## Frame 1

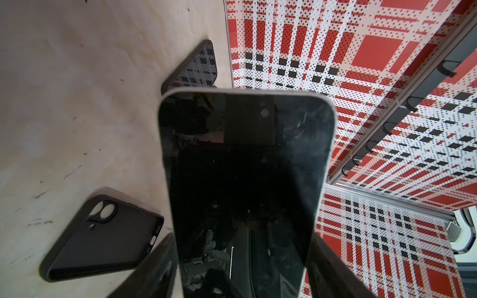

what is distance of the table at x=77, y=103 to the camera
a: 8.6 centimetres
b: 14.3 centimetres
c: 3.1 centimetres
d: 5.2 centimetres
b
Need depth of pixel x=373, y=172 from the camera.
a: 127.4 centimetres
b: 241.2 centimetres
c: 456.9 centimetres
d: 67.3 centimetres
d
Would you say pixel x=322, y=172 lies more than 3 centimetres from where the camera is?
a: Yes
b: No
a
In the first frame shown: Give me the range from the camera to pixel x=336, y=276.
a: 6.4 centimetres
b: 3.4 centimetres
a
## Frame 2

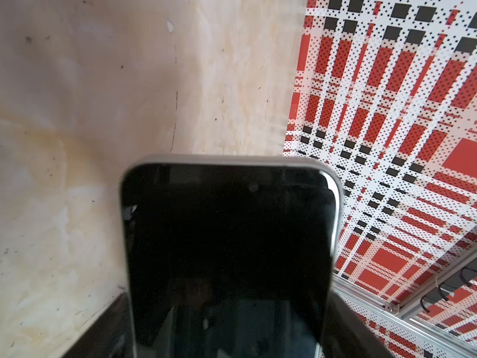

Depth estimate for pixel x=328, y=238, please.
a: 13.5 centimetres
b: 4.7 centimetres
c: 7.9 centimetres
c
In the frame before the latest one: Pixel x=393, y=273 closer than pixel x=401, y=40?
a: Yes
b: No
b
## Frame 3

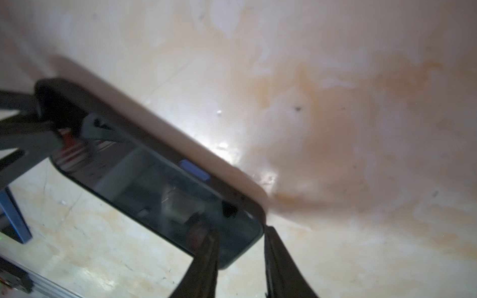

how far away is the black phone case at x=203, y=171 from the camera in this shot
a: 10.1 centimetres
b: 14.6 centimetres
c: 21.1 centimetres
a
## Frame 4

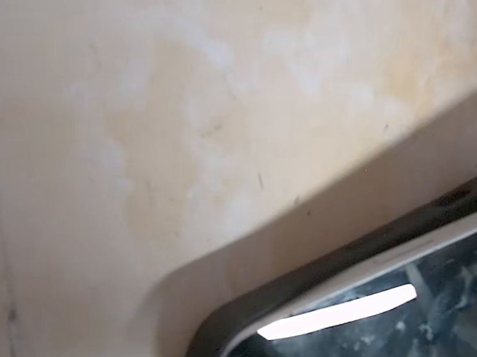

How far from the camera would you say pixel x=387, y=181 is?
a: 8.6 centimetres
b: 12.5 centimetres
b
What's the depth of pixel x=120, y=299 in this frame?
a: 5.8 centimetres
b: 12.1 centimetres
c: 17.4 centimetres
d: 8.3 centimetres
d
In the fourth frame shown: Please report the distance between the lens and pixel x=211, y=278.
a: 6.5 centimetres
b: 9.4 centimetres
b
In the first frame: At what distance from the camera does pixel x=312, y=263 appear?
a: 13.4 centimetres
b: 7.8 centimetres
b
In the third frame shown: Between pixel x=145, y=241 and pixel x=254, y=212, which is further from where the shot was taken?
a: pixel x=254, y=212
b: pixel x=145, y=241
b
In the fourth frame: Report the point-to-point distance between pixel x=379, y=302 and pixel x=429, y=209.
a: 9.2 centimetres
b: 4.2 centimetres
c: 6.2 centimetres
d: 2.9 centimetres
b
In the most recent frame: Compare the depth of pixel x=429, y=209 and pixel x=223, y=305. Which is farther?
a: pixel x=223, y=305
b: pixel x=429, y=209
b
